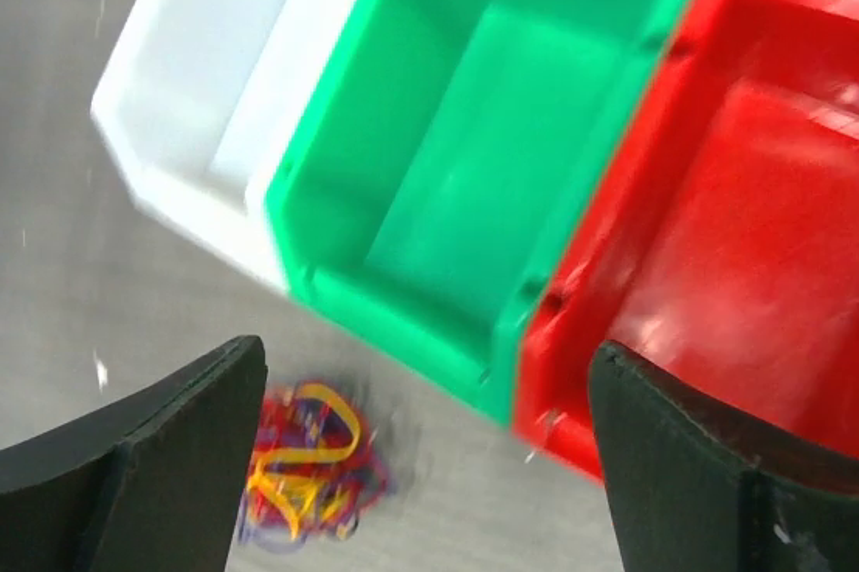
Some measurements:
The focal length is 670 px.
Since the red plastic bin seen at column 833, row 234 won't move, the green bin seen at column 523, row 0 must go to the right in the image to meet it.
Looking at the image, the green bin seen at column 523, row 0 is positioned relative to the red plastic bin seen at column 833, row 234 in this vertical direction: up.
